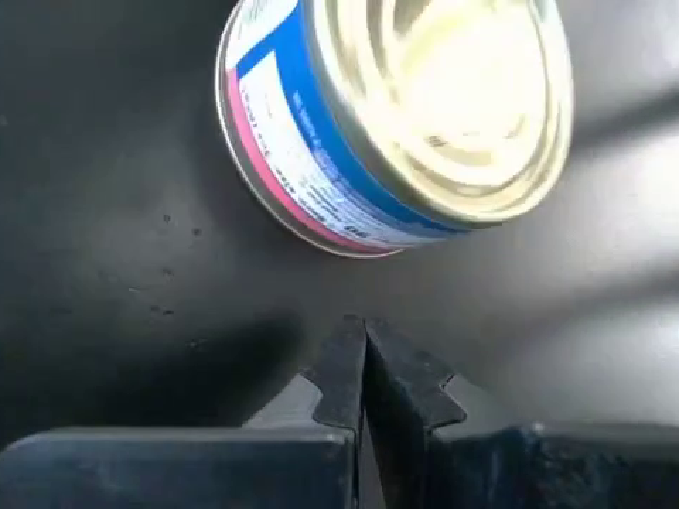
### need distance the spot at column 657, row 219 to the spot at column 459, row 228
(in cm) Reply in plain English.
My estimate is 20.0 centimeters.

### Which one is farther, camera-wise: the spot at column 601, row 130 or the spot at column 459, row 228? Reply in plain English.
That would be the spot at column 601, row 130.

### In three-dimensional space, how far apart are the spot at column 358, row 102 and the spot at column 406, row 480, in cm? Reply in plain English.
roughly 6.1 centimeters

### The spot at column 358, row 102 further away than the spot at column 149, row 72?
No

### Check which of the spot at column 599, row 270 and the spot at column 406, row 480 is farther from the camera. Reply in plain English.
Probably the spot at column 599, row 270.

### Distance, the spot at column 599, row 270 to the spot at column 149, row 72, in cm? Reply in plain English.
Around 19.2 centimeters.

### Depth estimate for the spot at column 657, row 219, please. (in cm) Reply in plain English.
Roughly 23.8 centimeters.

